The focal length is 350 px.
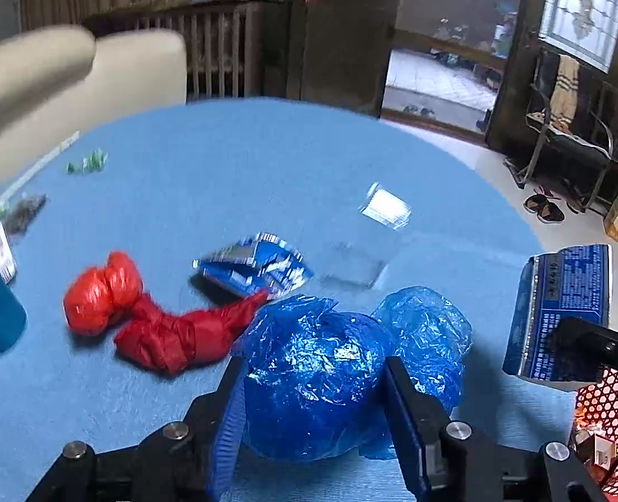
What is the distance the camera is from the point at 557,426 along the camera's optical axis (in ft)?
0.67

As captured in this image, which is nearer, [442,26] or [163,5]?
[163,5]

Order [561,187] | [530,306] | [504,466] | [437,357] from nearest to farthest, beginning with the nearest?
[504,466]
[437,357]
[530,306]
[561,187]

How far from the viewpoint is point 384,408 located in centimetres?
10.8

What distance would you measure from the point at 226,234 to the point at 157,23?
2.23m

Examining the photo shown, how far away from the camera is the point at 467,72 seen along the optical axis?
7.939 ft

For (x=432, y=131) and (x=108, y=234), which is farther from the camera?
(x=432, y=131)

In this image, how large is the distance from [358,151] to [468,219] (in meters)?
0.22

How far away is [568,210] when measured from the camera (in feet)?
6.00

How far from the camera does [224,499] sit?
0.17 meters

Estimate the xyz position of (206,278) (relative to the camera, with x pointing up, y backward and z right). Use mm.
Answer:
(-25, -307, -94)

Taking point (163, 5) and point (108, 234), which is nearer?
point (108, 234)

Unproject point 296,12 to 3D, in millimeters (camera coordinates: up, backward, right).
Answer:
(1267, -1516, -66)

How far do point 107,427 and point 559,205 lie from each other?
2488 millimetres

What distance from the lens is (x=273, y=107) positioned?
0.69 metres

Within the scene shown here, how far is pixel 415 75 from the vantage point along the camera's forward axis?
2611 millimetres

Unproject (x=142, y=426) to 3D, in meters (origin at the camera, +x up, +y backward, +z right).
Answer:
(-0.118, -0.195, -0.115)

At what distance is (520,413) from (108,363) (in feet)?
1.09

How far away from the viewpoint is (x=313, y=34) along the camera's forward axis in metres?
1.66

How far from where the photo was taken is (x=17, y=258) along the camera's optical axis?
30.5 cm

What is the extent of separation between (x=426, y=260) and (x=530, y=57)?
2539 millimetres

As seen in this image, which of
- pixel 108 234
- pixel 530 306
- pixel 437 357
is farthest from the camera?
pixel 108 234

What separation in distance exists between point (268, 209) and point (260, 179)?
0.07 m
